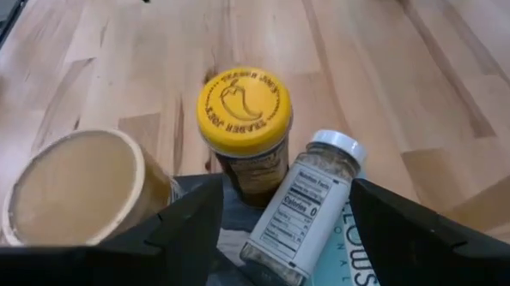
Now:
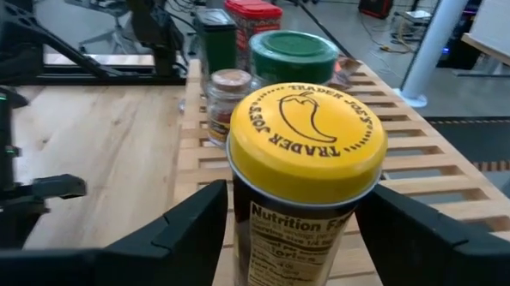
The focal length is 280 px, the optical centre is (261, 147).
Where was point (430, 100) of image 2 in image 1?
out of view
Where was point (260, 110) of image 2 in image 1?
moved
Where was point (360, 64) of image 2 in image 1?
out of view
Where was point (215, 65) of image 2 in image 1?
out of view
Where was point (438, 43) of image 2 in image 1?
out of view
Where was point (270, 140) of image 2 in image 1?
moved
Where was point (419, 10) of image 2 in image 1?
out of view
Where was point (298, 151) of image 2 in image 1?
moved
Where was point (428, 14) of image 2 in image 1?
out of view
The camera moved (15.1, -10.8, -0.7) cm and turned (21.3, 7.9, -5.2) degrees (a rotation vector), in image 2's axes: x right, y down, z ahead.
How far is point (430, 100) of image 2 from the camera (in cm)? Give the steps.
In image 1: out of view, so can't triangulate
Depth by eye: about 223.0 cm
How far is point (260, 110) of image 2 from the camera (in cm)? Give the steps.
In image 1: it moved, so can't triangulate
Depth by eye: about 8.6 cm
